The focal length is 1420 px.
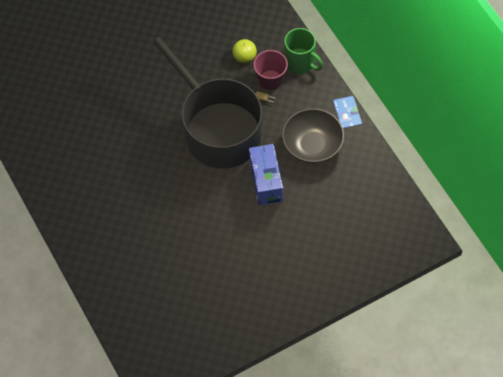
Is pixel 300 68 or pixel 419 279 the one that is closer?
pixel 300 68

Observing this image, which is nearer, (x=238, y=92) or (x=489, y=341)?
(x=238, y=92)

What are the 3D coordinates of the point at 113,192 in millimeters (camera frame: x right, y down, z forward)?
(-347, 11, 3566)

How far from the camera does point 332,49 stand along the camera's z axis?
4622 millimetres

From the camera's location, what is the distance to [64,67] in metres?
3.743

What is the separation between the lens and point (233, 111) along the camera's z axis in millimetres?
3667

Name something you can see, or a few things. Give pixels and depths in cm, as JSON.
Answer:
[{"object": "box", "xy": [266, 174], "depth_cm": 350.1}, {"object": "pot", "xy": [218, 118], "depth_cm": 365.9}]

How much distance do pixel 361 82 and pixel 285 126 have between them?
1018 mm

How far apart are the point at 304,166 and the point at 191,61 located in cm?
43.3

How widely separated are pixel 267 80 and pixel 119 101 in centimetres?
39.3

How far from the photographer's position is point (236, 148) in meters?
3.509

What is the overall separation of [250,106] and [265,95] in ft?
0.202

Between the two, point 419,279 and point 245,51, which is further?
point 419,279

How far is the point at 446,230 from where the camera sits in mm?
3504

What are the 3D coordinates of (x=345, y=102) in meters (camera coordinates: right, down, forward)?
(0.244, -0.223, 3.679)

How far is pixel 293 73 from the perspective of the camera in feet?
12.216

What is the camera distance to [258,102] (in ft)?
11.678

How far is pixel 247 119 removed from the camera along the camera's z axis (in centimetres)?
365.5
